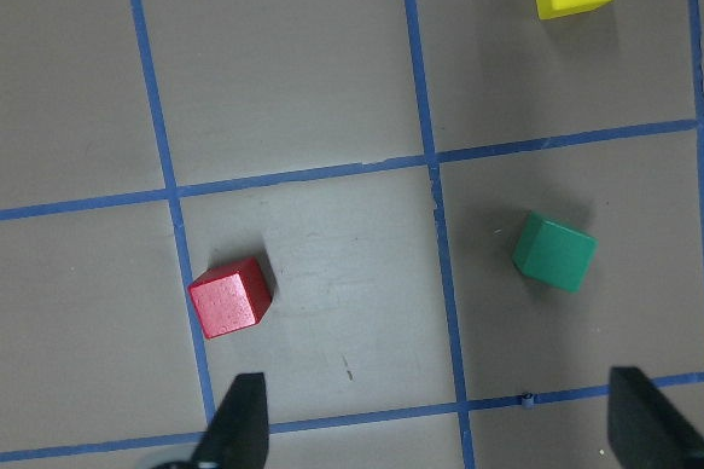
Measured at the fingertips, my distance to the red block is 35.3 cm.
